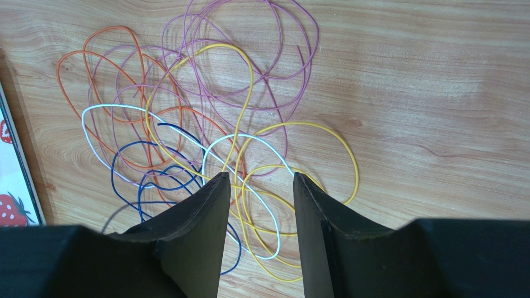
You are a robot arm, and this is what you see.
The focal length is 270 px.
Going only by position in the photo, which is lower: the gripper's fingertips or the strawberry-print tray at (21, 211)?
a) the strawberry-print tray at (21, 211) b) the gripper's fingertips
a) the strawberry-print tray at (21, 211)
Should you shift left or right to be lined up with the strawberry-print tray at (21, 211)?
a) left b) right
a) left
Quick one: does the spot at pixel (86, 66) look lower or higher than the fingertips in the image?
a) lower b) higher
b) higher
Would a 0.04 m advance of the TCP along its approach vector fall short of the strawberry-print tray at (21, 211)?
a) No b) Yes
b) Yes
